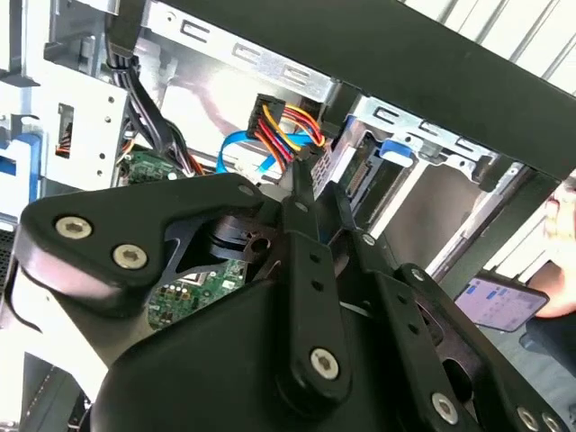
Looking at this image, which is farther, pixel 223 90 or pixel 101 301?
pixel 223 90

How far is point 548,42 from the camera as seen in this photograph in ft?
1.014

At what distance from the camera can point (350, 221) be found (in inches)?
5.70

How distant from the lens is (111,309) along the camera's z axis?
6.9 centimetres

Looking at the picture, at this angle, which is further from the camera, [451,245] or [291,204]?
[451,245]

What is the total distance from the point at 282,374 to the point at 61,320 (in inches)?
1.72

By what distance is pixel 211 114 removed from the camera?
0.333 m

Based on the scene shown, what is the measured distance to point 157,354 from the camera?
0.061 meters

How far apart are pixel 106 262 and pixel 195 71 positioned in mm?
281

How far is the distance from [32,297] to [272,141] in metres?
0.136

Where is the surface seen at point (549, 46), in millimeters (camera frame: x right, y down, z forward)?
(232, -147, 311)

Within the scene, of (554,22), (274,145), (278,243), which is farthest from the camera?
(554,22)

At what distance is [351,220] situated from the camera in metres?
0.146

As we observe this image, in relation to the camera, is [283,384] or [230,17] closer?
[283,384]

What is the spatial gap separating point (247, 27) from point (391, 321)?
0.121m

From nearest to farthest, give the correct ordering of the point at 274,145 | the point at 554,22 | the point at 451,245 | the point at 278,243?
the point at 278,243 → the point at 274,145 → the point at 451,245 → the point at 554,22

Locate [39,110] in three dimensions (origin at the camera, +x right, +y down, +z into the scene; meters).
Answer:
(-0.115, -0.048, 0.164)

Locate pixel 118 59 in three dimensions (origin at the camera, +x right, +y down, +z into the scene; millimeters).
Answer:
(-84, -77, 177)

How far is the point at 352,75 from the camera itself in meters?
0.152

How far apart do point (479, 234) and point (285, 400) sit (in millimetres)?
178

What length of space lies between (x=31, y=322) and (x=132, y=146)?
0.266 m

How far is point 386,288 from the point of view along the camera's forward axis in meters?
0.098

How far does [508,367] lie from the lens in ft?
0.316
